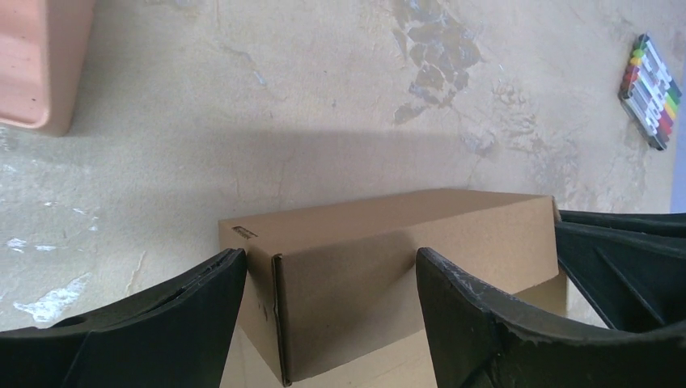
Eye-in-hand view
Estimate the true distance between the spot at (436, 58) and the spot at (498, 371).
26.4 centimeters.
How far is the spot at (436, 58) beyond the spot at (111, 224) as seen from the camera?
10.5 centimeters.
how far away is the spot at (498, 371) from the camera in this shot
7.0 centimeters.
What depth does the camera see the spot at (529, 236) at?
19.8 centimeters.
The spot at (493, 301) is how far from the camera?
8.7 centimeters.
